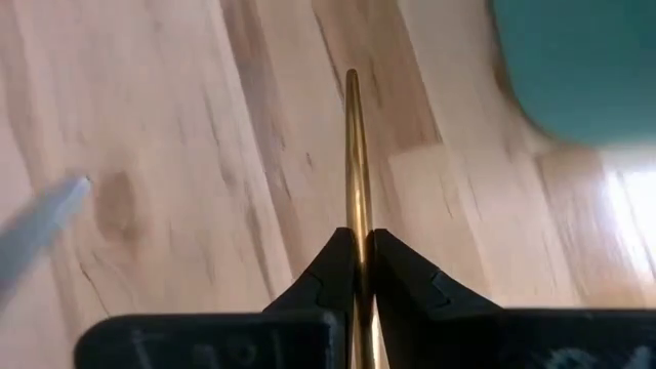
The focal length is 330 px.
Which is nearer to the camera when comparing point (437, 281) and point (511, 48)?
point (437, 281)

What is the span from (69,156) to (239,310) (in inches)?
4.01

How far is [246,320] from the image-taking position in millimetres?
35

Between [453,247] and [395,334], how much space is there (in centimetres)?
9.8

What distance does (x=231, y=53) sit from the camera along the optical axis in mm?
161

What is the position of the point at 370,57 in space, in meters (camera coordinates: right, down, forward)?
(0.018, -0.065, 0.170)

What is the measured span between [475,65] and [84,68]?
193mm

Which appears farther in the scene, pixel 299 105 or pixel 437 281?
pixel 299 105

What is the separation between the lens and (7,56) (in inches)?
5.84

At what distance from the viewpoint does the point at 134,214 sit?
146 mm

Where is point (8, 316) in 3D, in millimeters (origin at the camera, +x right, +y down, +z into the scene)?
(-134, 54, 135)

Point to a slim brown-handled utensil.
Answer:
(357,175)

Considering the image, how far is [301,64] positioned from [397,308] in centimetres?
13.0

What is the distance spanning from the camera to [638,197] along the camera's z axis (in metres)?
0.181

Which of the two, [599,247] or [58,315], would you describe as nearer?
[58,315]

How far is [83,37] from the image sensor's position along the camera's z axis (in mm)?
153

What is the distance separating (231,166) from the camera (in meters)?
0.154

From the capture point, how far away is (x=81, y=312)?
0.455ft
